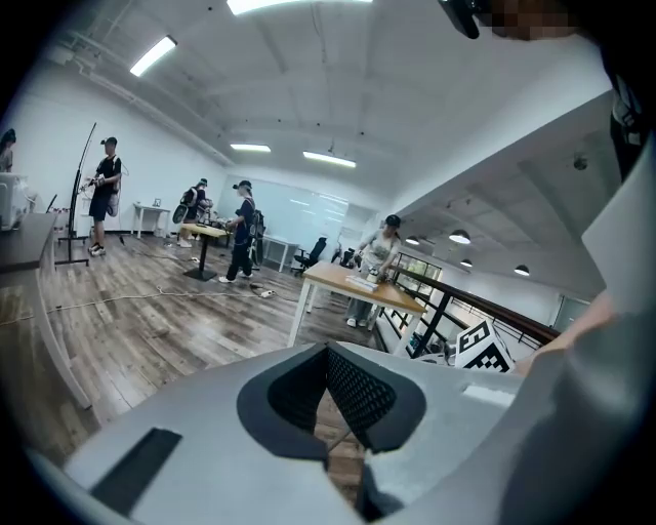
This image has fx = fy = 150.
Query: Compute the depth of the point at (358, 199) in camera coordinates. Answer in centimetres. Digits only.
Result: 425.3
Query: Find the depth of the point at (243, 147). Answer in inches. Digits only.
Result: 130.0
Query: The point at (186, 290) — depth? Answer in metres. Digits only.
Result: 1.514
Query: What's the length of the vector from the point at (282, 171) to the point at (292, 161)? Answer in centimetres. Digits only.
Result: 45.5
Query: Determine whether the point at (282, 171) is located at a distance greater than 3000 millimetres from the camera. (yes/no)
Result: yes
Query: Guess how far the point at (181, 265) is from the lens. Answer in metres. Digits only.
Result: 2.078
